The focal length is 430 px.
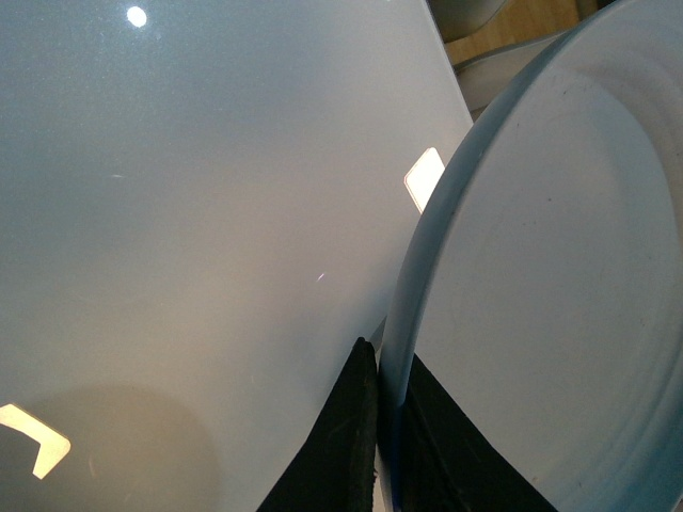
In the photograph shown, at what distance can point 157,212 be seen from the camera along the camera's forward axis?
0.348 meters

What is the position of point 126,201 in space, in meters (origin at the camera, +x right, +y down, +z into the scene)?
(-0.169, -0.048, 0.334)

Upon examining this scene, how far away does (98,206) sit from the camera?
322 mm

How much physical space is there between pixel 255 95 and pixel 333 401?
0.382 m

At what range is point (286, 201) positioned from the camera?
422 mm

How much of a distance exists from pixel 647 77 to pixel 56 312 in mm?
363

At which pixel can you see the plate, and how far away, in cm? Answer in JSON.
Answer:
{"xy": [555, 268], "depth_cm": 14.1}

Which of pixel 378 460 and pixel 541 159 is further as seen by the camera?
pixel 541 159

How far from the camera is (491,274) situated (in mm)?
122

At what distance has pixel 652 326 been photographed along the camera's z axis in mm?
185

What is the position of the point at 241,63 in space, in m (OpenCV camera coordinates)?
(-0.092, -0.184, 0.393)

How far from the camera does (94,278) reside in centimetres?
32.1

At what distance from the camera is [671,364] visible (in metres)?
0.194

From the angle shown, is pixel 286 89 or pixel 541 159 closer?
pixel 541 159

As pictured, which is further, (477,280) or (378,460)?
(477,280)

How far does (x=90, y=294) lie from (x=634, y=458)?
13.84 inches

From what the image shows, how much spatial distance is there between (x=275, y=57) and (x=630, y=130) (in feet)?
1.145

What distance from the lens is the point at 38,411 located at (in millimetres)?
301
